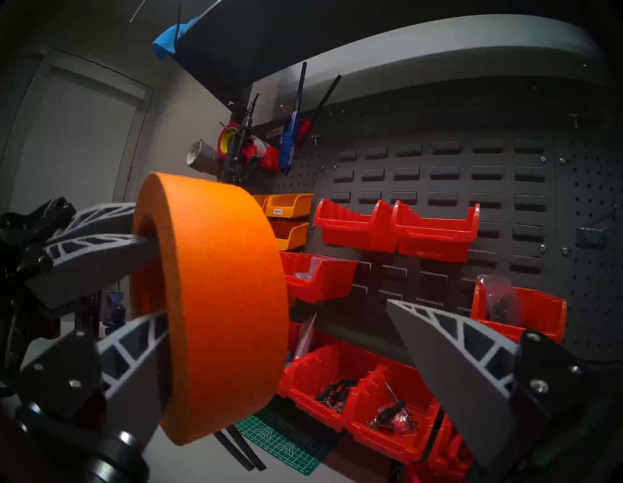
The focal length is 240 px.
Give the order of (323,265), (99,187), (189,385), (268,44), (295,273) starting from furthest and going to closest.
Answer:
(99,187)
(268,44)
(295,273)
(323,265)
(189,385)

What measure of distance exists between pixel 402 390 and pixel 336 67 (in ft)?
3.080

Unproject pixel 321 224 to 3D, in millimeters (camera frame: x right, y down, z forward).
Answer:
(22, -24, 377)

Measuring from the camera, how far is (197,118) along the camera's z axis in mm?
1335

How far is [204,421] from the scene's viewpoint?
6.8cm

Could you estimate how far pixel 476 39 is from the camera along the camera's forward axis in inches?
19.20

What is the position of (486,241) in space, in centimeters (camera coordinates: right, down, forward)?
(30.2, 0.4, 36.9)

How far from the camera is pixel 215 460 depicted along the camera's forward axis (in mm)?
286

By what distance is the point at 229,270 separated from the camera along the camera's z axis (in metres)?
0.072

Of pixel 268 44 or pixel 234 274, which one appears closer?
pixel 234 274

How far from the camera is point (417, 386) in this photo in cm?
36.1

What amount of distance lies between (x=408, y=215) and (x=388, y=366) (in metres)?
0.261

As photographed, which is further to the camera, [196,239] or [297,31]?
[297,31]

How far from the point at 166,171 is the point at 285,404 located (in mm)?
1575

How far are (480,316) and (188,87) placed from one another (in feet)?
6.650

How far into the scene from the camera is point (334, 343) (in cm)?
46.3

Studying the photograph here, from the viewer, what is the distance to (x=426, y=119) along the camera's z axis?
454 millimetres

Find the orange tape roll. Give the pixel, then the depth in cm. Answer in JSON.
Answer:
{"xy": [229, 303], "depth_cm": 7.0}
